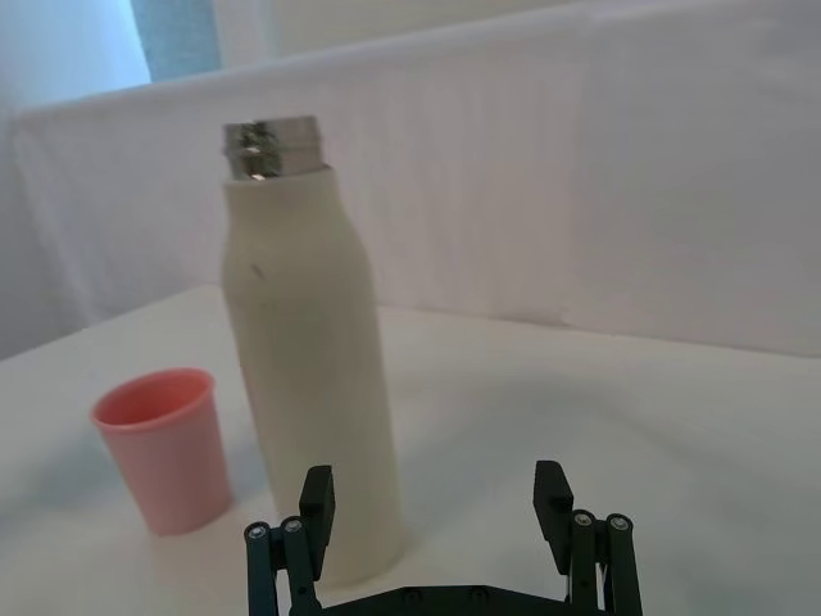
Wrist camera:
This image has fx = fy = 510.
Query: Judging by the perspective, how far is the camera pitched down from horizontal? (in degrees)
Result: 20
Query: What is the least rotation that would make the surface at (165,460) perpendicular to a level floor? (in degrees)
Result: 7
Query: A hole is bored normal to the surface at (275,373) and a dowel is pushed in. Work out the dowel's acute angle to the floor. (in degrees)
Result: 2
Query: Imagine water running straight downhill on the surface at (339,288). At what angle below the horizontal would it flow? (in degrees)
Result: 85
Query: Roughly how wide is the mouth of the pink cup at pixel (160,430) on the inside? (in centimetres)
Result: 6.2
